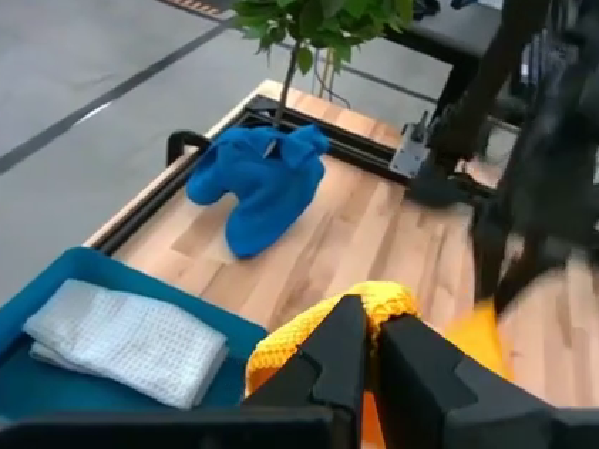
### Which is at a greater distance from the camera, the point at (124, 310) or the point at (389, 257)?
the point at (389, 257)

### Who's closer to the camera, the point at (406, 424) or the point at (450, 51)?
the point at (406, 424)

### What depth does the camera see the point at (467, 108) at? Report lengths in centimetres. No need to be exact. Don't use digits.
sixty-eight centimetres

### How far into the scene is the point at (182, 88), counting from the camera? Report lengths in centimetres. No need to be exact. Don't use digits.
two hundred forty-one centimetres

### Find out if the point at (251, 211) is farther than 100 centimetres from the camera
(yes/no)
no

